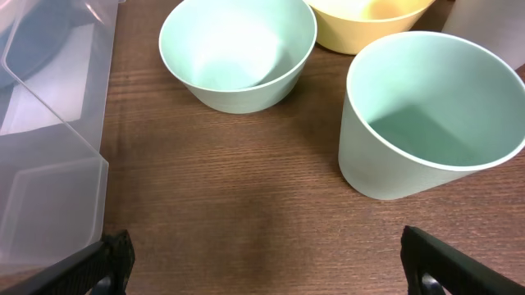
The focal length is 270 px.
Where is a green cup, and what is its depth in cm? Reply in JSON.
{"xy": [432, 126], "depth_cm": 16.8}
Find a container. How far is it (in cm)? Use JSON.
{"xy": [64, 113], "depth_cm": 19.4}
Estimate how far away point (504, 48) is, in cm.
17.3
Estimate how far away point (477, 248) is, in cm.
16.3
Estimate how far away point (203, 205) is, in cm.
19.0
